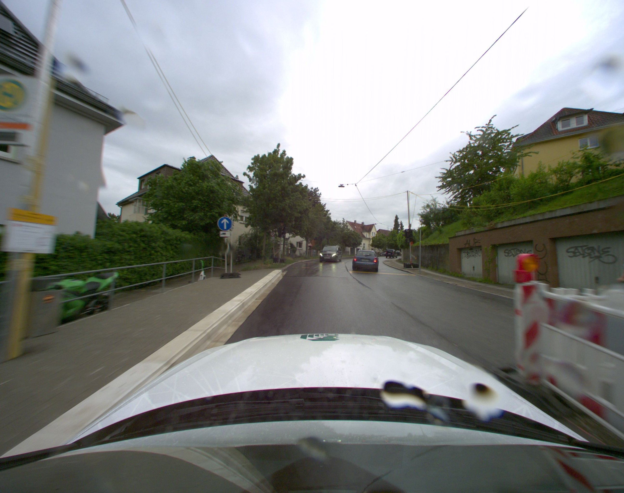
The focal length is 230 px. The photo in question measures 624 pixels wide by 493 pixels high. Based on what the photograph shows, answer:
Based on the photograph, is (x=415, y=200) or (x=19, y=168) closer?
(x=19, y=168)

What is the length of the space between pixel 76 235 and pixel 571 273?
16.3 meters

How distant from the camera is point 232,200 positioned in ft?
58.9

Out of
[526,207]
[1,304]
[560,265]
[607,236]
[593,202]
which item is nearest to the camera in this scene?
[1,304]

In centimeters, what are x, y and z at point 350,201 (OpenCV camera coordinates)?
(277, -350, 1877)

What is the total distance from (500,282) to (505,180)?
21.6 feet

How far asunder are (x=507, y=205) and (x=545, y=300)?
52.8 feet

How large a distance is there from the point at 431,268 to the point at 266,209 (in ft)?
42.9

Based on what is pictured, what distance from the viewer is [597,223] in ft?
24.7

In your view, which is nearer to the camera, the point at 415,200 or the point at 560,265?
the point at 560,265

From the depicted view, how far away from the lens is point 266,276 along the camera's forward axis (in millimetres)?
10237

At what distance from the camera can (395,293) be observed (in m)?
7.72

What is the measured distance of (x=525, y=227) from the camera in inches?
393

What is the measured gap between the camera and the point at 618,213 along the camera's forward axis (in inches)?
277

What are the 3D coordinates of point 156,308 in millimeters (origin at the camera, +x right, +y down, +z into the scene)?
(-3329, 1311, 4866)

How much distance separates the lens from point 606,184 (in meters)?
9.34

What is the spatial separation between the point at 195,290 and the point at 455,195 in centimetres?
2693

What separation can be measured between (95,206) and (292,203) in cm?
975

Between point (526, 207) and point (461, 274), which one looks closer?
point (526, 207)

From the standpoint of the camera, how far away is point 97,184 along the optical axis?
732cm

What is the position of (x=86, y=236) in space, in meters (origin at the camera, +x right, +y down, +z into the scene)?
(-6.72, -0.24, 6.84)

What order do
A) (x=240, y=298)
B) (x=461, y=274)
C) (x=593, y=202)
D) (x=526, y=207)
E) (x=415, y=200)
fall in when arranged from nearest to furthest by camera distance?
(x=240, y=298) → (x=593, y=202) → (x=526, y=207) → (x=461, y=274) → (x=415, y=200)

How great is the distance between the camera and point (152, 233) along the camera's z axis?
9.02m
